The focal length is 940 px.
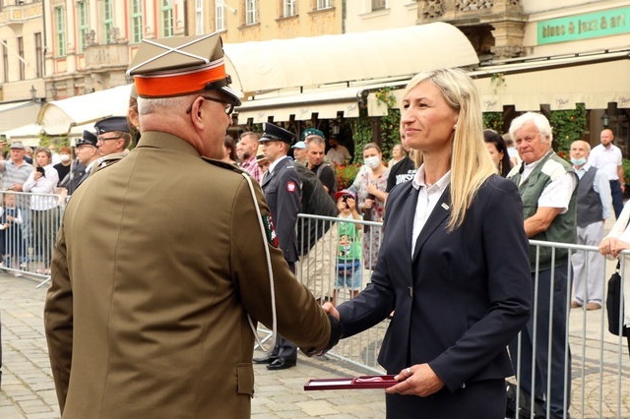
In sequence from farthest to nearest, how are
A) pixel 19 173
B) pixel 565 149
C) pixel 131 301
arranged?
1. pixel 565 149
2. pixel 19 173
3. pixel 131 301

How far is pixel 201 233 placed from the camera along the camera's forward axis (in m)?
2.66

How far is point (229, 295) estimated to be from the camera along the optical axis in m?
2.76

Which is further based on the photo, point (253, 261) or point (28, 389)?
point (28, 389)

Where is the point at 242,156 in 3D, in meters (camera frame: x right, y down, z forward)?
(-0.87, -0.64, 11.36)

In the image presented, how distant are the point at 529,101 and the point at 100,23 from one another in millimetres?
32473

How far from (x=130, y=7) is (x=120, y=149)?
39550 millimetres

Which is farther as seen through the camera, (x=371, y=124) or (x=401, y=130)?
(x=371, y=124)

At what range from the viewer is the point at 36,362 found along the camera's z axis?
27.5 feet

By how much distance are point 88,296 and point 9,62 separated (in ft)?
192

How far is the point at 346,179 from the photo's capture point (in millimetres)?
20208

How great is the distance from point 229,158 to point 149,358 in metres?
6.69

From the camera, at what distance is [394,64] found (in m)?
24.3

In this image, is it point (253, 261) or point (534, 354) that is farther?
point (534, 354)

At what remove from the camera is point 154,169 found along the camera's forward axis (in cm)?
276

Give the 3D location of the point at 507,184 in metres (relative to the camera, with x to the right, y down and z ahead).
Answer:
(0.67, -0.09, 3.28)

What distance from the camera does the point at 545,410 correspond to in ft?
20.1

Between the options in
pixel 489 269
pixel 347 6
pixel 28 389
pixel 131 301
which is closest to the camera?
pixel 131 301

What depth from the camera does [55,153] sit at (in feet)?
81.9

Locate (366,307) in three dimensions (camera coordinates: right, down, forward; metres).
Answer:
(0.20, 0.37, 3.59)

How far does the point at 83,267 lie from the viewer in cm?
276

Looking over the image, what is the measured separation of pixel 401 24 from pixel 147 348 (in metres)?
26.9

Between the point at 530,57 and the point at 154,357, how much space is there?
21.7m
